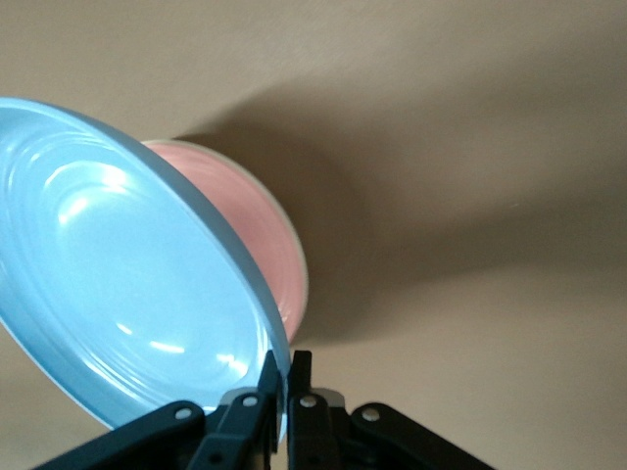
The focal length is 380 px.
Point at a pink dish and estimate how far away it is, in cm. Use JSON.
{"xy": [242, 200], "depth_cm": 27.6}
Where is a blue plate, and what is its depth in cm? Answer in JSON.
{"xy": [135, 298], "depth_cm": 20.0}
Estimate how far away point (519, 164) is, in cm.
22.7
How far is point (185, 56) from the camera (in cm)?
26.3
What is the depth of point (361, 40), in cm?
22.7
